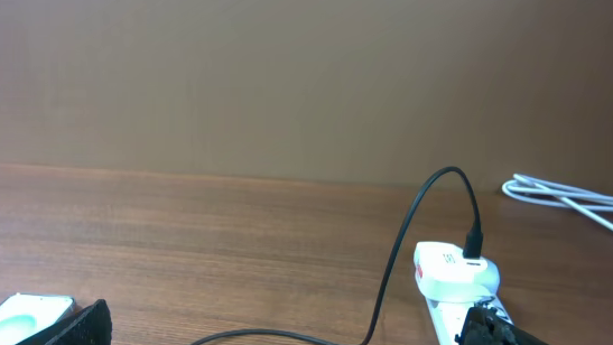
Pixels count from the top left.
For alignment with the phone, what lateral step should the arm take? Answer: left: 24.0 centimeters
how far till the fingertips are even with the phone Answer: 18.1 centimeters
